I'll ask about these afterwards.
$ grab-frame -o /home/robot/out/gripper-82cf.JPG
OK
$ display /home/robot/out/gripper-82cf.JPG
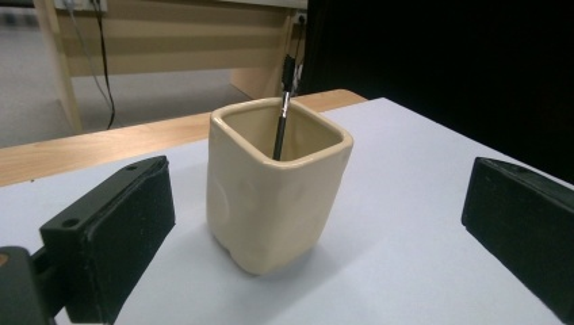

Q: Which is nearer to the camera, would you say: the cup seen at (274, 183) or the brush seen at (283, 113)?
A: cup
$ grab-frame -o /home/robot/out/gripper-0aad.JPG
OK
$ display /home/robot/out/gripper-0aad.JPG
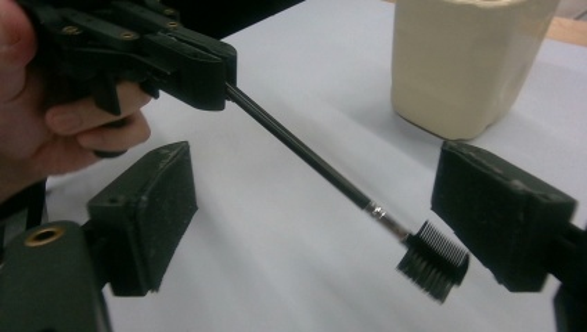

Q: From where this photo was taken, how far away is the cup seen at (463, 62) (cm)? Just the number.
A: 18.9
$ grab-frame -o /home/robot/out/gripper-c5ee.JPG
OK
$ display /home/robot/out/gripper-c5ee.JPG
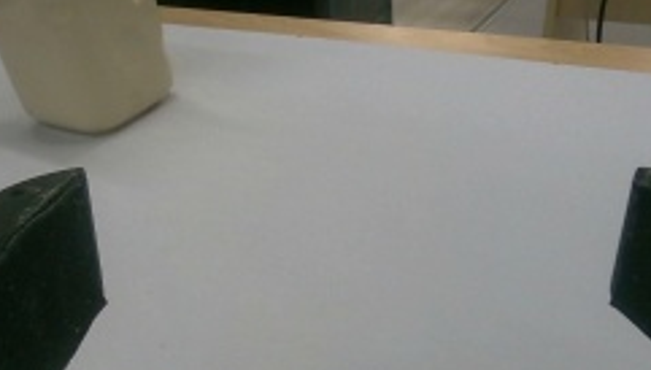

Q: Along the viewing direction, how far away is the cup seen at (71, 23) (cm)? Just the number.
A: 32.6
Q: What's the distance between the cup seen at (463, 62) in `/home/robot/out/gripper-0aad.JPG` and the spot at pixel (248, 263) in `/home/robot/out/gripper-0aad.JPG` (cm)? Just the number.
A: 19.1
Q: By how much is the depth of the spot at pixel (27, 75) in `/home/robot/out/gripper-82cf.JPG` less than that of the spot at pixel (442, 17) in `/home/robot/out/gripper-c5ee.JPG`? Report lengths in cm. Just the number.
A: 75.5
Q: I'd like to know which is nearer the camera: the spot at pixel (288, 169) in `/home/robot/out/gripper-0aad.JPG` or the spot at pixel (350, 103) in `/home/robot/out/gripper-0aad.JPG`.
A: spot at pixel (288, 169) in `/home/robot/out/gripper-0aad.JPG`
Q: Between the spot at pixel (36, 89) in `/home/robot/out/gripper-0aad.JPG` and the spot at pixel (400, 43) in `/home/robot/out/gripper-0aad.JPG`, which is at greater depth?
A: spot at pixel (400, 43) in `/home/robot/out/gripper-0aad.JPG`
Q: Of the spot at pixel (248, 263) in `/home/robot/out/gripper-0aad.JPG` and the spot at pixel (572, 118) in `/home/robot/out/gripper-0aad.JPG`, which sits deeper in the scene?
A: spot at pixel (572, 118) in `/home/robot/out/gripper-0aad.JPG`
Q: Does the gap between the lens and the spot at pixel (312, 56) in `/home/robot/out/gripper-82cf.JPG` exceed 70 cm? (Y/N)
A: Y
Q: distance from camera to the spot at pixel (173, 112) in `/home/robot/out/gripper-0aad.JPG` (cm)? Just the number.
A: 34.6
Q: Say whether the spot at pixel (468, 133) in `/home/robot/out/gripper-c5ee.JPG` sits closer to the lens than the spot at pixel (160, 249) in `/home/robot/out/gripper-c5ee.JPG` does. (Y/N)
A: N
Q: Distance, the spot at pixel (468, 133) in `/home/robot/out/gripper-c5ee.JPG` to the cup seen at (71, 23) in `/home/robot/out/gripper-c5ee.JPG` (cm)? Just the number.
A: 22.9
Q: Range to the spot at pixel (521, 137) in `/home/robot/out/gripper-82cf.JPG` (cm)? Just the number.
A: 99.2
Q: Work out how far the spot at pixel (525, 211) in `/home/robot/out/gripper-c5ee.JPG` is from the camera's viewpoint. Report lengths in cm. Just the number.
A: 26.6
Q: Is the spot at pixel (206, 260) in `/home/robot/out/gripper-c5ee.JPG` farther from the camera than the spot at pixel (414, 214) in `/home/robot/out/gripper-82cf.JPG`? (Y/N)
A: N
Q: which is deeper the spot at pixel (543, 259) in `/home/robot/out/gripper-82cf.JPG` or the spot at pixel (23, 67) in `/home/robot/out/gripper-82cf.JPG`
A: spot at pixel (23, 67) in `/home/robot/out/gripper-82cf.JPG`
